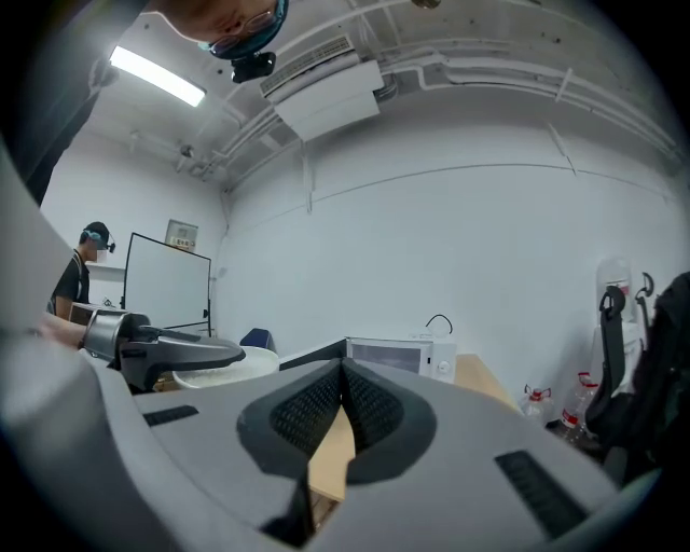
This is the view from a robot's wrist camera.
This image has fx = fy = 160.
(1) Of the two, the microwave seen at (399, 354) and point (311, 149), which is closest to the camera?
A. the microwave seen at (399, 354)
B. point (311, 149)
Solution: A
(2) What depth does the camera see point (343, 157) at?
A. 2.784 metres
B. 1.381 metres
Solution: B
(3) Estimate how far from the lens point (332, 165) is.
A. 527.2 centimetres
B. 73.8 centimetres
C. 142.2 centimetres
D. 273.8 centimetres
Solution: C
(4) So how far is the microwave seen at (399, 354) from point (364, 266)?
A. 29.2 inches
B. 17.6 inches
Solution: A
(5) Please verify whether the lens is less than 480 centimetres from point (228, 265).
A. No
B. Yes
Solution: B
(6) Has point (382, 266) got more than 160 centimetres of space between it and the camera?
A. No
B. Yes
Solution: A
